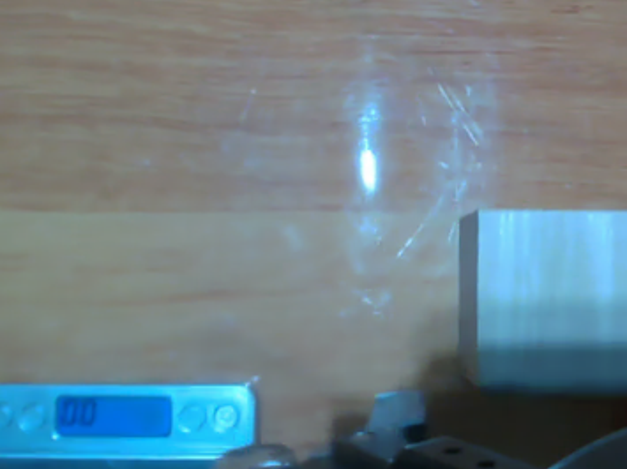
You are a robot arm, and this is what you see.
3D dist pixel (396, 41) to pixel (225, 362) (millimetres) ... 146
pixel (456, 327) to pixel (83, 385) dist (millimetres) ... 148
pixel (456, 327) distance from viewpoint (millimetres) ... 315
depth of pixel (83, 385) (millimetres) ... 329
pixel (239, 18) z distance from camera (millimetres) ... 328
